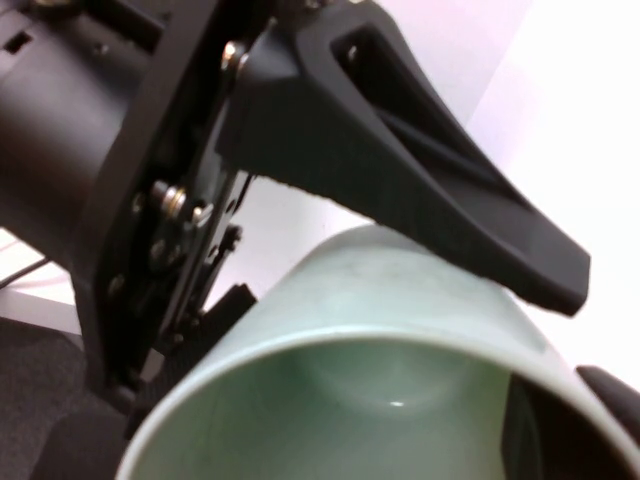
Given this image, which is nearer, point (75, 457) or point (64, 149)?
point (64, 149)

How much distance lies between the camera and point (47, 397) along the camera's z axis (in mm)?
1579

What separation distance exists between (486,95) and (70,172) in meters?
0.526

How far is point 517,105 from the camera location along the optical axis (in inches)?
23.33

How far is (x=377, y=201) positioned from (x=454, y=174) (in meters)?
0.023

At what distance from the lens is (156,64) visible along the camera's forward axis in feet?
0.381

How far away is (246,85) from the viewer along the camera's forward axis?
113 mm

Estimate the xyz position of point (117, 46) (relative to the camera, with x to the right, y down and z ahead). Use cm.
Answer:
(-4.5, -4.6, 14.0)

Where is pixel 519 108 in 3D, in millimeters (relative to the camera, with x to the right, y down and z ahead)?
(202, -135, 594)

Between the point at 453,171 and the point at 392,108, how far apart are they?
21mm

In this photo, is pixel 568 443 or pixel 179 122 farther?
pixel 179 122

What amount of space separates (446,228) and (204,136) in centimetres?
5.3

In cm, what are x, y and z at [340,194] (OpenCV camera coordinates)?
(0.6, -1.1, 12.3)

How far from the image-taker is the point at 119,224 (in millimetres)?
126

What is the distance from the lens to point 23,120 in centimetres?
13.3

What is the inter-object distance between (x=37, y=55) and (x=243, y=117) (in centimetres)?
5.4

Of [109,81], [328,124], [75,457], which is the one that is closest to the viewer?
[328,124]

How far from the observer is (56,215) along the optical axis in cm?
13.7

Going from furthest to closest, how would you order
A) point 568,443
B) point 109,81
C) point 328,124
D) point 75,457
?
point 75,457
point 109,81
point 328,124
point 568,443

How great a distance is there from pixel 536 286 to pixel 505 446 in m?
0.032

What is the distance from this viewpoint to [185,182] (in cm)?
13.0

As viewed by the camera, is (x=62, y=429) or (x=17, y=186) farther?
(x=62, y=429)

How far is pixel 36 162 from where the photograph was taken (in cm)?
13.4
